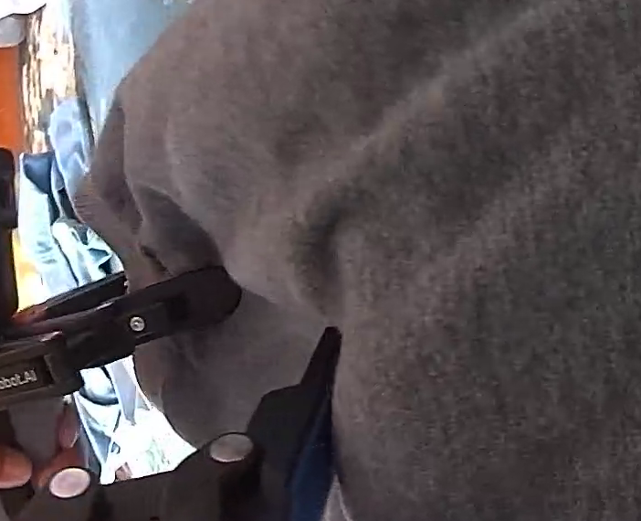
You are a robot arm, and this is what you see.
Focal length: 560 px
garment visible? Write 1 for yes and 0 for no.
1

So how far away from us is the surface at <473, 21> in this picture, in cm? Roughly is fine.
8

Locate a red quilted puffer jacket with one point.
Not in this picture

